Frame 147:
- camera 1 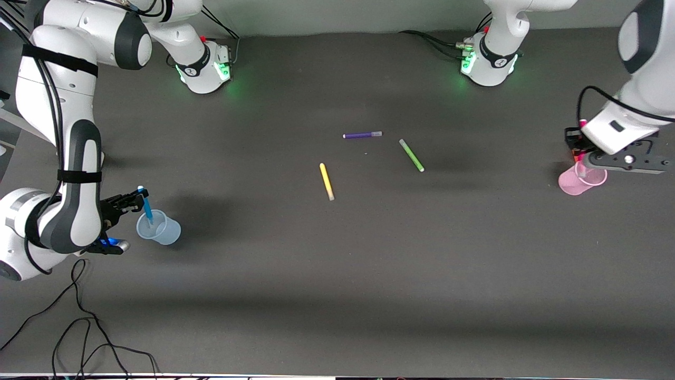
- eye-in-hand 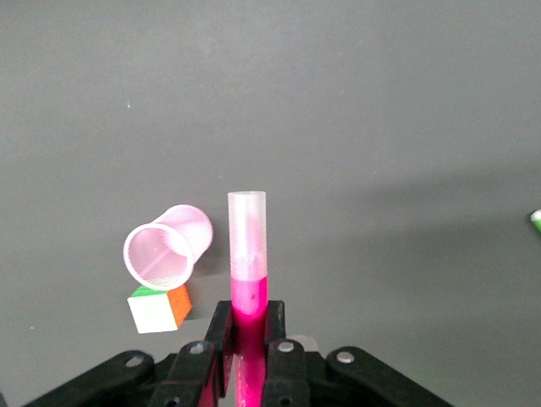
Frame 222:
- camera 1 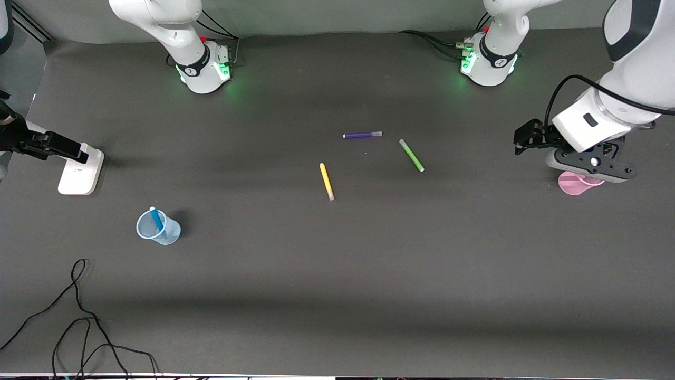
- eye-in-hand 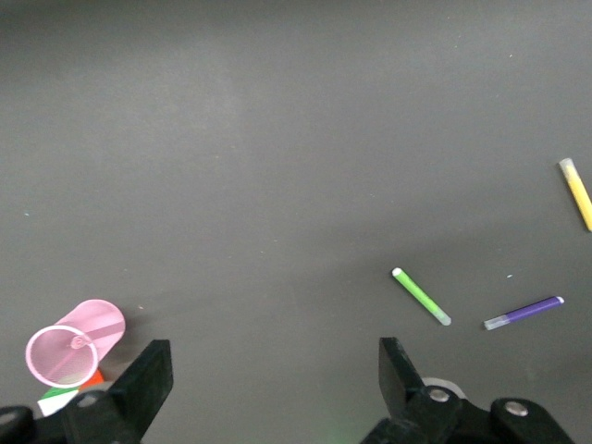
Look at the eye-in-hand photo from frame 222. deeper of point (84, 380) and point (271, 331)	Point (271, 331).
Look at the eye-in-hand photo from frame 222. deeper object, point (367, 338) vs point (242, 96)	Point (367, 338).
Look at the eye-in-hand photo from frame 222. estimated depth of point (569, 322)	60.4 cm.
